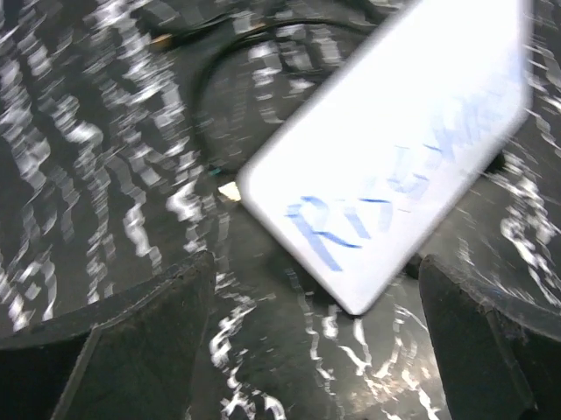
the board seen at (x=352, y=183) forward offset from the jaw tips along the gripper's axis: 4 inches
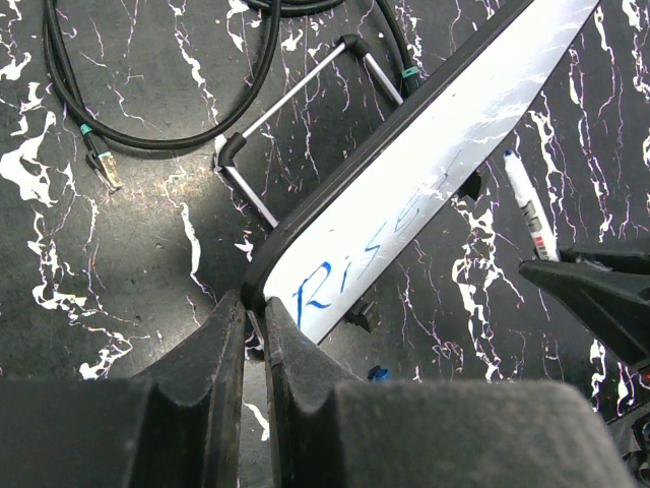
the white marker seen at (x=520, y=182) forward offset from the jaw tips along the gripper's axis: 4 inches
